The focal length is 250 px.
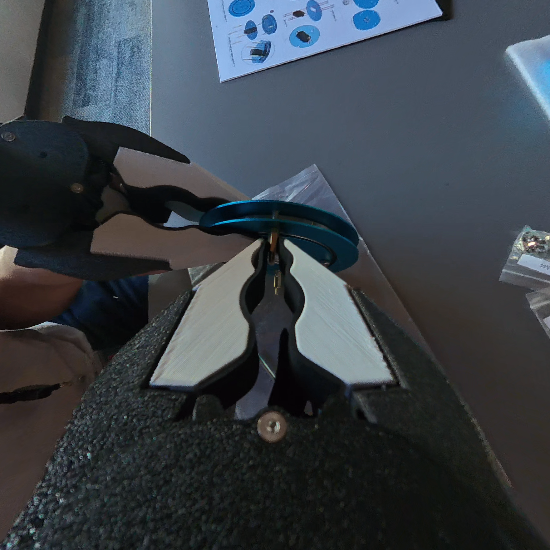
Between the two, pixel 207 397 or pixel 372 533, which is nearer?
pixel 372 533

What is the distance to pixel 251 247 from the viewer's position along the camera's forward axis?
0.122m

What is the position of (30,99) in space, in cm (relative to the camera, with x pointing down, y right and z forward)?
(-111.1, -154.1, 155.2)

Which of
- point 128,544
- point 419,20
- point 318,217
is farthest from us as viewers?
point 419,20

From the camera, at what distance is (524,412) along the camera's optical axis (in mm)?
195

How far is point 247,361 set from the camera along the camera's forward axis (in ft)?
0.233

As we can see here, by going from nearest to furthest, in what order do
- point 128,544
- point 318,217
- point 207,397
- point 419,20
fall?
point 128,544 < point 207,397 < point 318,217 < point 419,20

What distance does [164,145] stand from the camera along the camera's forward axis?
0.150 meters

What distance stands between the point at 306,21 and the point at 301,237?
36.7cm

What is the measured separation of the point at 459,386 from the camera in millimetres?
206

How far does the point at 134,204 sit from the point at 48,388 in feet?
0.867

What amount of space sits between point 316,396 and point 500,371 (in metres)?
0.217

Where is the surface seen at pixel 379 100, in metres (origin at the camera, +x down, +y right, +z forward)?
(-0.203, 0.121, 0.284)

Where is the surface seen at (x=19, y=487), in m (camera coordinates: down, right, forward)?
(0.192, -0.232, 0.237)

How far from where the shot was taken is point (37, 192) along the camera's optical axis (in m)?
0.129

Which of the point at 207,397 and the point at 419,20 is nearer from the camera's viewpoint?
the point at 207,397

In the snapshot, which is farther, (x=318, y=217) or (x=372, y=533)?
(x=318, y=217)

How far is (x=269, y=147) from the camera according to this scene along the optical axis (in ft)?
0.957

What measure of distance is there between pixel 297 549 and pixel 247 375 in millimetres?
39

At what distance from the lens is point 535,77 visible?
254 mm

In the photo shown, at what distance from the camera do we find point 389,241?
0.243 metres

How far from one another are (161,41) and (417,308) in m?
0.506

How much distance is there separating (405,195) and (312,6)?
12.24 inches
